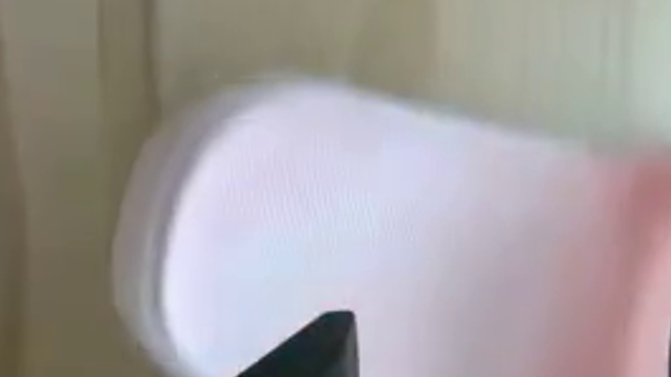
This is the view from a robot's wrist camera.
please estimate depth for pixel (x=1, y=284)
32.8 centimetres
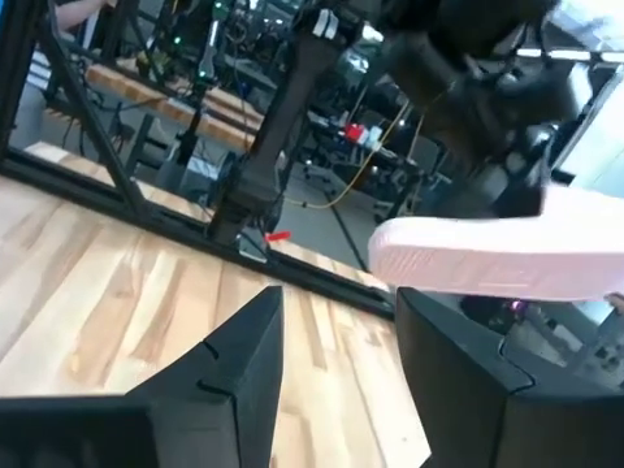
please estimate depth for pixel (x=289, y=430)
45.1 centimetres
